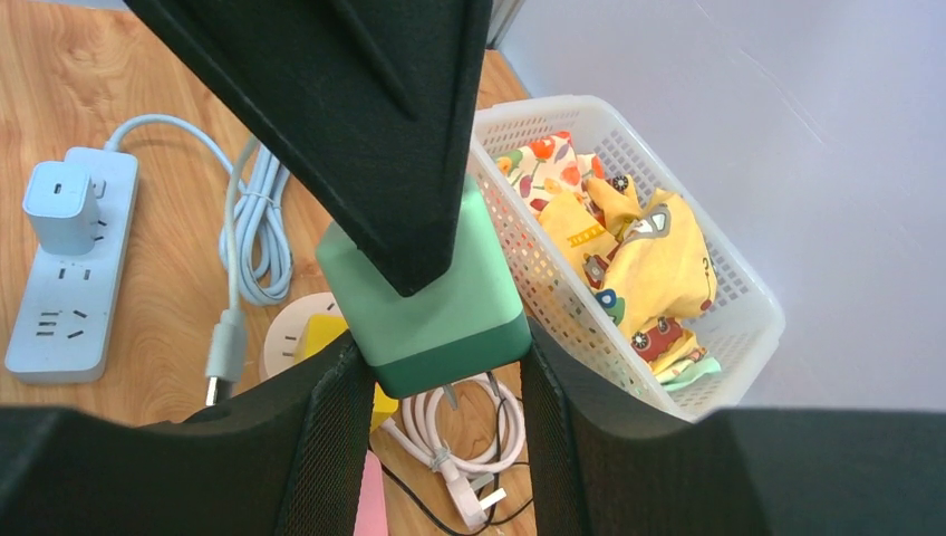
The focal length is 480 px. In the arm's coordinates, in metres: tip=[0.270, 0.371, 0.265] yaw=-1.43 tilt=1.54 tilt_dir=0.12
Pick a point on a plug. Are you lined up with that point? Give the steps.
Plug: at (60, 207)
Going straight down, the gripper lands at: (294, 495)
Gap right in the picture ≈ -0.179 m
Gap up in the picture ≈ 0.124 m
Picture right, in the arm's axes = (cos(yaw), sin(yaw)) = (cos(-1.43), sin(-1.43)) = (0.140, -0.990)
Picture up, in the arm's axes = (-sin(yaw), cos(yaw)) = (0.990, 0.140)
Move = gap right × picture right + gap up × picture up = -0.179 × (0.140, -0.990) + 0.124 × (0.990, 0.140) = (0.098, 0.195) m
Goal = tip + move = (0.270, 0.371) + (0.098, 0.195) = (0.368, 0.566) m
Length of the move = √(0.098² + 0.195²) = 0.218 m
Lined up (within 0.02 m)? 0.218 ≥ 0.02, so no
